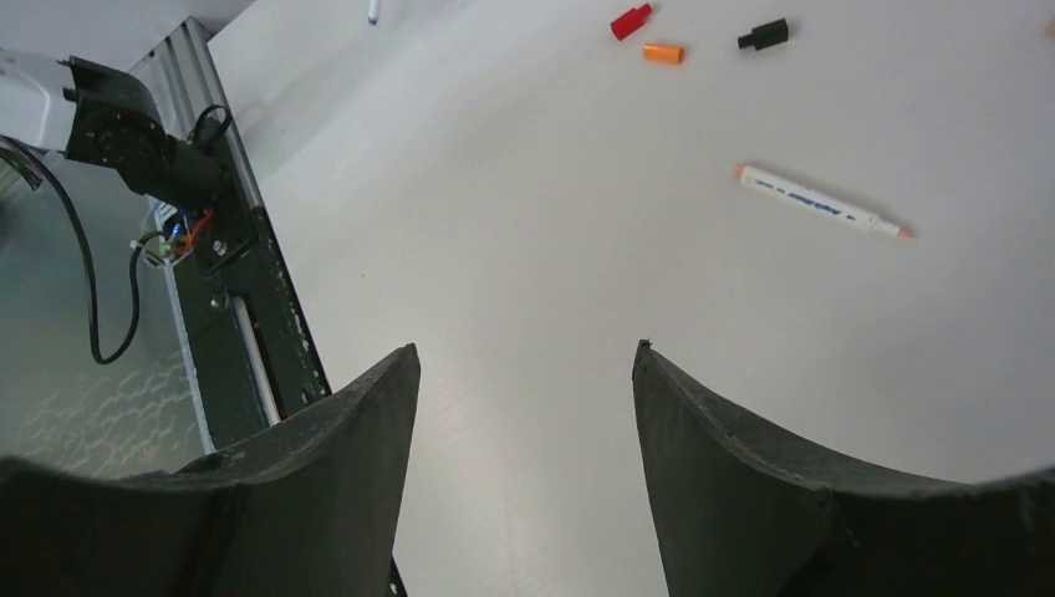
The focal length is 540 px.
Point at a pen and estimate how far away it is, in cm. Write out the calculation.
Location: (763, 180)
Edge pixels: (734, 170), (908, 238)
Span in pixels = √((908 − 734)² + (238 − 170)²) = 187 px
Real span ≈ 11.3 cm
Distance = focal length × real span ÷ span in pixels = 540 × 11.3 ÷ 187 = 32.6 cm
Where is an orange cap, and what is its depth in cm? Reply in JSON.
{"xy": [657, 52], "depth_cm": 41.7}
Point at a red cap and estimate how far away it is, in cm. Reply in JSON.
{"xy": [627, 24], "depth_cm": 43.6}
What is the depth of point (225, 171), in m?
0.560
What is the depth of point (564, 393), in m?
0.368
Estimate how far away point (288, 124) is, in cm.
56.6
